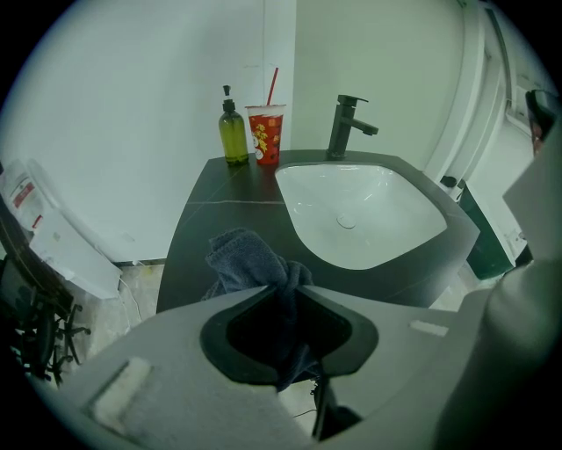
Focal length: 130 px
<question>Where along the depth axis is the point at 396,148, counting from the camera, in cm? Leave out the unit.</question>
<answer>70</answer>
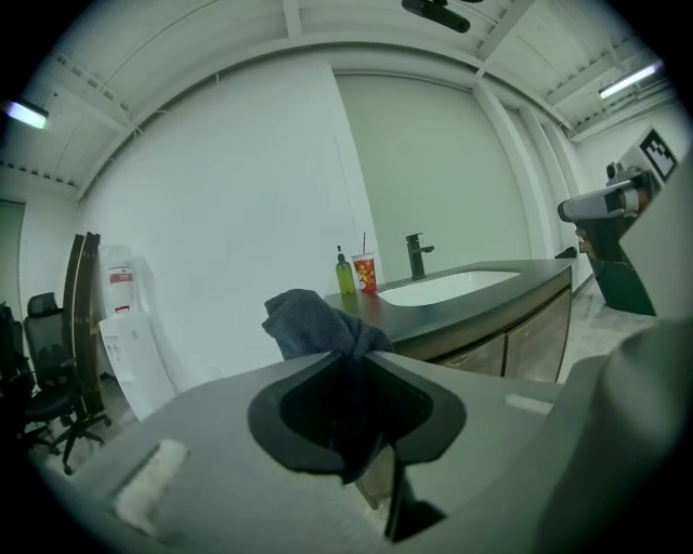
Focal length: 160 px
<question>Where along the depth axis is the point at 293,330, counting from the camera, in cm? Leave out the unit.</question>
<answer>11</answer>
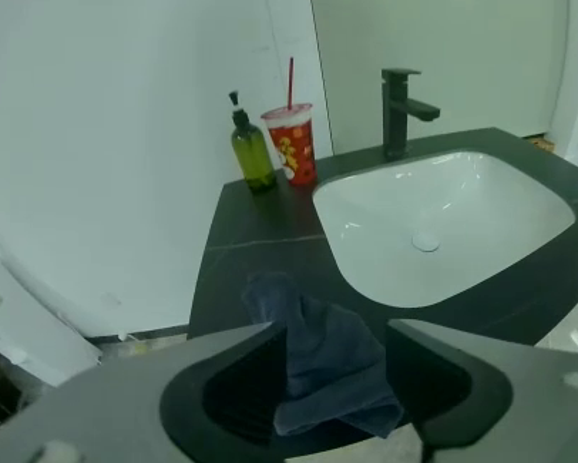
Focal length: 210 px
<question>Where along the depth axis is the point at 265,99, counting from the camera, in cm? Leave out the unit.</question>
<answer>45</answer>
